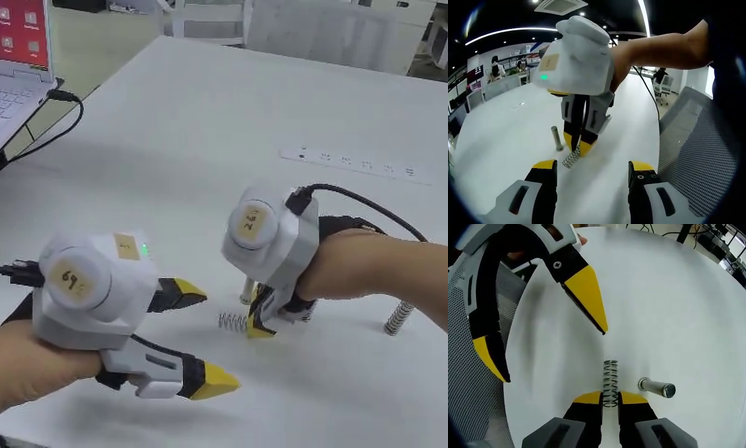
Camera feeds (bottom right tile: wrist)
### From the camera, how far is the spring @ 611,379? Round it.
12 cm

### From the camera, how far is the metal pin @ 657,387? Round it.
7 cm

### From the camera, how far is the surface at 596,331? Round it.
14 cm

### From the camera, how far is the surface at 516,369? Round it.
13 cm

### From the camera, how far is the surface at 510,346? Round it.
14 cm

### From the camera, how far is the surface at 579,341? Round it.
14 cm

